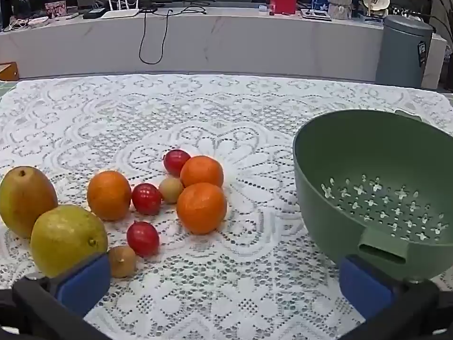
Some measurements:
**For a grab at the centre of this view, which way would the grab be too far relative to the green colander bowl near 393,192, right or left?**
Left.

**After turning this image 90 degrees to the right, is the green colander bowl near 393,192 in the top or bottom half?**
Bottom.

